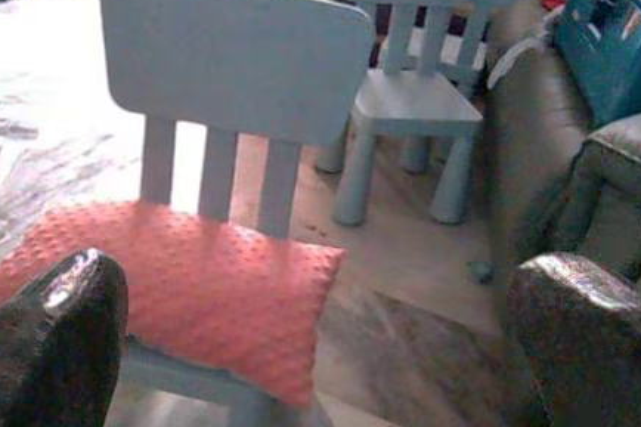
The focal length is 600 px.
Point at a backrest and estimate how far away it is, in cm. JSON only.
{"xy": [226, 56], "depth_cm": 80.4}
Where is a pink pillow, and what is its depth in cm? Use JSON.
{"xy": [226, 296], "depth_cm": 69.8}
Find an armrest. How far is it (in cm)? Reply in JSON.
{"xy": [640, 386], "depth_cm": 7.0}
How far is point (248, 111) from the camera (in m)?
0.829
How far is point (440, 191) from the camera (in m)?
1.514
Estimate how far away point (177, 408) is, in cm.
102.1
